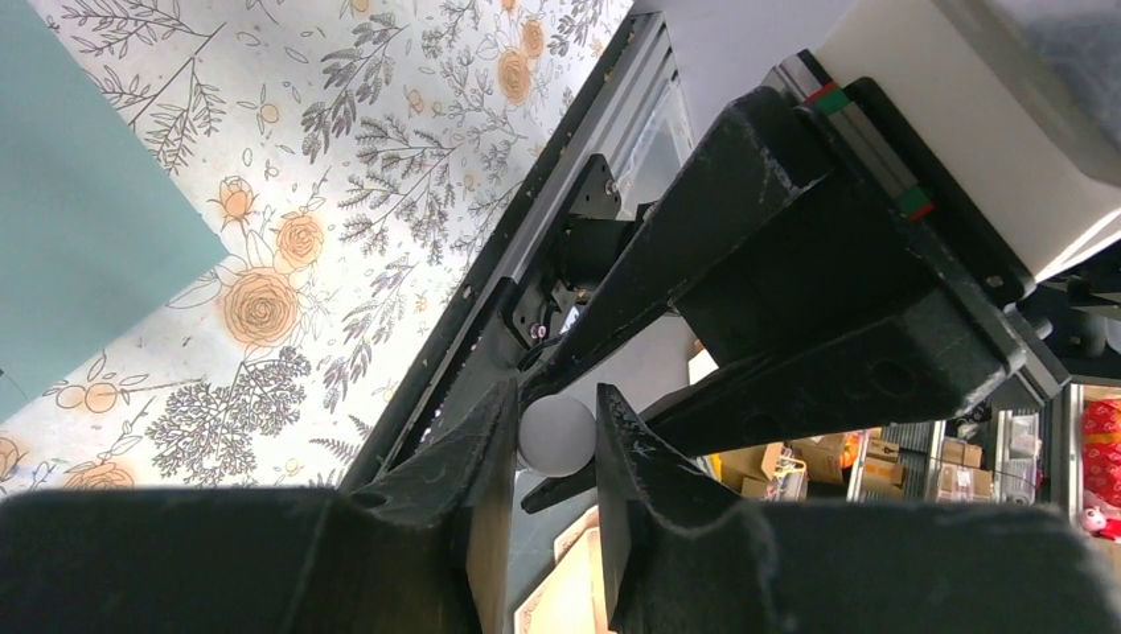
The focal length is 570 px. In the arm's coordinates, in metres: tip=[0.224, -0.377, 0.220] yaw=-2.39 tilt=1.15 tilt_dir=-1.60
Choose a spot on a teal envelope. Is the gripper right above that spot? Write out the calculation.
Teal envelope: pixel (79, 225)
Going straight down, the gripper lands at: (547, 393)
Gap right in the image ≈ -0.032 m
Gap up in the image ≈ 0.045 m
Image right, in the arm's axes = (cos(yaw), sin(yaw)) = (cos(-2.39), sin(-2.39)) = (-0.731, -0.683)
Image up, in the arm's axes = (-sin(yaw), cos(yaw)) = (0.683, -0.731)
Move = gap right · image right + gap up · image up = -0.032 · (-0.731, -0.683) + 0.045 · (0.683, -0.731) = (0.054, -0.011) m
Goal = tip + move = (0.224, -0.377) + (0.054, -0.011) = (0.278, -0.388) m
Distance to move = √(0.054² + (-0.011)²) = 0.055 m
Lined up (within 0.02 m)? 0.055 ≥ 0.02, so no
